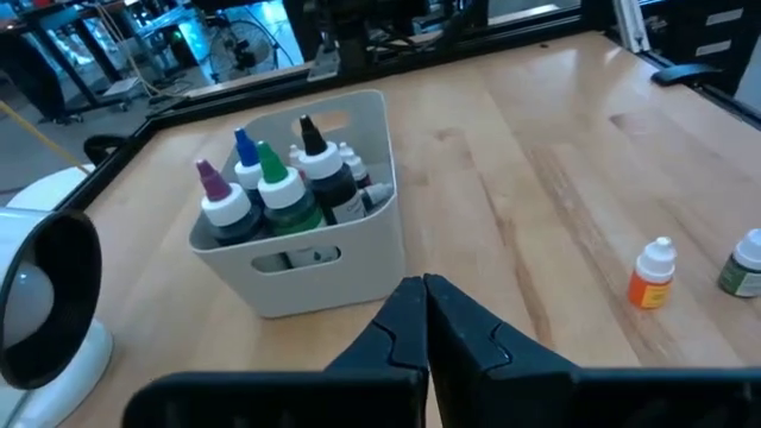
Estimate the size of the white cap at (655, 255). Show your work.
Real span ≈ 2.3 cm
Edge pixels: (655, 240), (655, 282)
Span in the image = 282 - 240 = 42 px
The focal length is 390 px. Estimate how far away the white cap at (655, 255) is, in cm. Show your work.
Depth = focal length · real span / span in the image = 390 · 2.3 / 42 = 21.4 cm
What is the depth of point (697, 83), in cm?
40.5
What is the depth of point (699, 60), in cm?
60.7
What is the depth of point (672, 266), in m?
0.210
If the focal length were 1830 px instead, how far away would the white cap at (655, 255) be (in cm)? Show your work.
Depth = focal length · real span / span in the image = 1830 · 2.3 / 42 = 100.2 cm
